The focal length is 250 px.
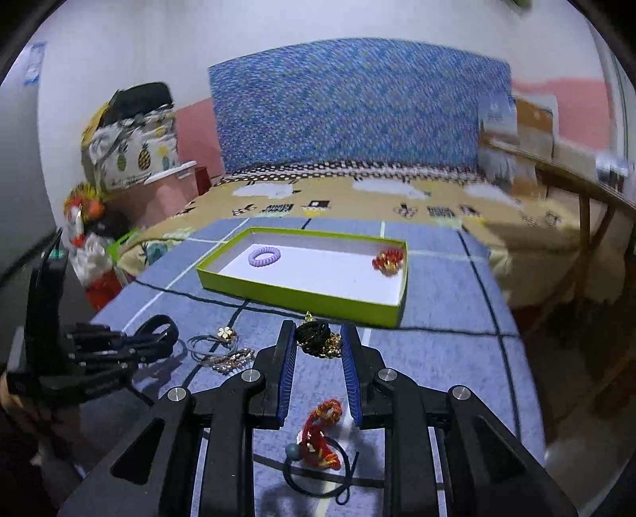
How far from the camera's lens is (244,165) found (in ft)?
4.921

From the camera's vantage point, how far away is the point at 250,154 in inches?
57.20

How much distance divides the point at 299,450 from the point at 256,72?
1.710 m

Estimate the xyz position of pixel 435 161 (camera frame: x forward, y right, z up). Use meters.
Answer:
(1.266, 0.724, 0.644)

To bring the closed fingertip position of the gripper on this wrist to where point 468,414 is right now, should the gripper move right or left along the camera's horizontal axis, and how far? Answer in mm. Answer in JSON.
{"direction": "right", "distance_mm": 42}

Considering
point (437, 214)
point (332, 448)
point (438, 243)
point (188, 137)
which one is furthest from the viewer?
point (188, 137)

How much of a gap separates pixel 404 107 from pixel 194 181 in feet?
4.251

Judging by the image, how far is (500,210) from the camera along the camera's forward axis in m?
0.732

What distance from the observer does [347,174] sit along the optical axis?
1209mm

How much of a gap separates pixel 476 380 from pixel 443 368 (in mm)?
38

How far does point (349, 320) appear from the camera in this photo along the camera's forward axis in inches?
10.45

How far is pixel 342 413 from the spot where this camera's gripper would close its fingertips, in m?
0.098

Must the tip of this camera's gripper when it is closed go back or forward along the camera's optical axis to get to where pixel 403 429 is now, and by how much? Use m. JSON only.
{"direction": "back", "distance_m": 0.079}

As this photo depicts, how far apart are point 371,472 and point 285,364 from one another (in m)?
0.131

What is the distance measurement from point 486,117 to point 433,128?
352mm

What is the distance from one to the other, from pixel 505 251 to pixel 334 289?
499 mm

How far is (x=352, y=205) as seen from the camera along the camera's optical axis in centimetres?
80.6

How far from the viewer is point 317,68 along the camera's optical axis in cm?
108.8

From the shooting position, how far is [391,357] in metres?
0.219

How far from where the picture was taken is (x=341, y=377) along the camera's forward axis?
0.678 ft

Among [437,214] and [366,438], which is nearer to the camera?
[366,438]

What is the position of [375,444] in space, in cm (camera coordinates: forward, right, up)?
(14.7, 4.5, -13.6)

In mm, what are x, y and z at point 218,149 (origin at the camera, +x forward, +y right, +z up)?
(1442, -671, 805)

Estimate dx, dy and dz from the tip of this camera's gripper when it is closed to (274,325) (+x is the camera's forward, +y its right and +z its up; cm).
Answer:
(13.8, -4.8, -2.9)

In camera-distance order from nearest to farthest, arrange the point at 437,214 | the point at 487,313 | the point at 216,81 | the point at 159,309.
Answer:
the point at 487,313, the point at 159,309, the point at 437,214, the point at 216,81

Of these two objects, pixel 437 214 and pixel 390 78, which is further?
pixel 390 78

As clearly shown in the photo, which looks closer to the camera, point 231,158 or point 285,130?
point 285,130
